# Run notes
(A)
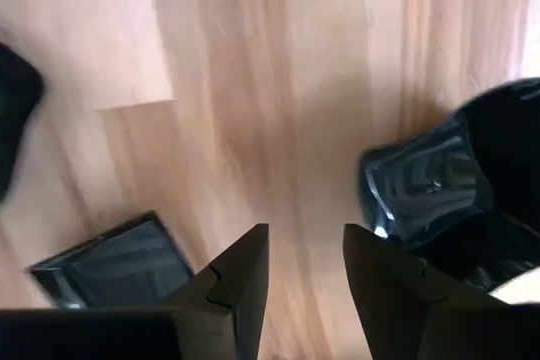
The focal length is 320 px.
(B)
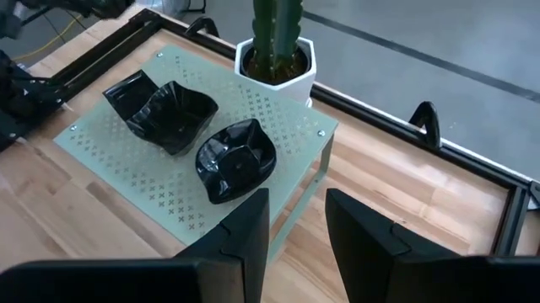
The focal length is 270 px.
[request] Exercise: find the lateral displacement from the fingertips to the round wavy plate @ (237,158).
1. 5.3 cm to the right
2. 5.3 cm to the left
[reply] 2. 5.3 cm to the left
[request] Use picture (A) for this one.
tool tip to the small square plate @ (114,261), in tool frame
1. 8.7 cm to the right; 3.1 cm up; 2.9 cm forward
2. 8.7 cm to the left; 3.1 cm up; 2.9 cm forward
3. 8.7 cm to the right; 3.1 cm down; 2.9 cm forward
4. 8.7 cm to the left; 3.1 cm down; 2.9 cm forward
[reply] 4. 8.7 cm to the left; 3.1 cm down; 2.9 cm forward
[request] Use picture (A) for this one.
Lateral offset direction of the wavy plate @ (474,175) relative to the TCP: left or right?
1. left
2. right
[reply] 2. right
